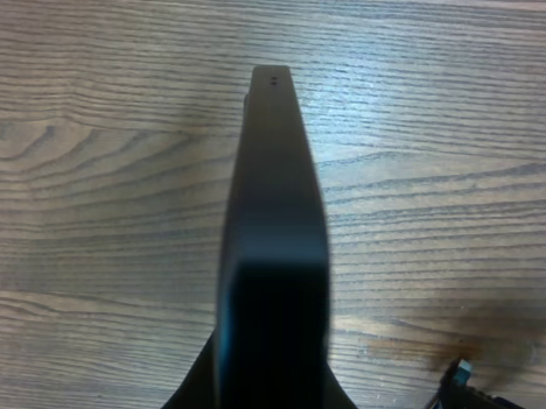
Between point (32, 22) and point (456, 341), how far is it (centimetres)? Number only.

36.7

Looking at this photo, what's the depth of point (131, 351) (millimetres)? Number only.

277

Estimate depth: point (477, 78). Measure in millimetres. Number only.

251

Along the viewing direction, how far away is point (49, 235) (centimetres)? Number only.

25.7

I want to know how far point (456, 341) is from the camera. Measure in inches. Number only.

11.3

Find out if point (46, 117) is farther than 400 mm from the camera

no

